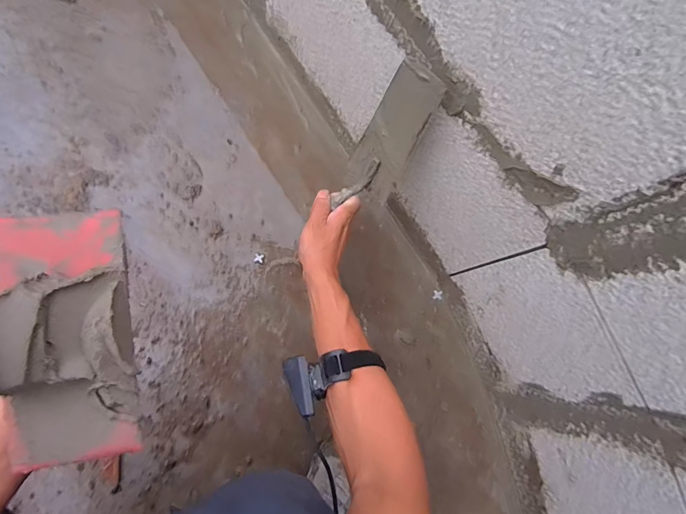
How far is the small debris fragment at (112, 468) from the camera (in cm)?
61.3
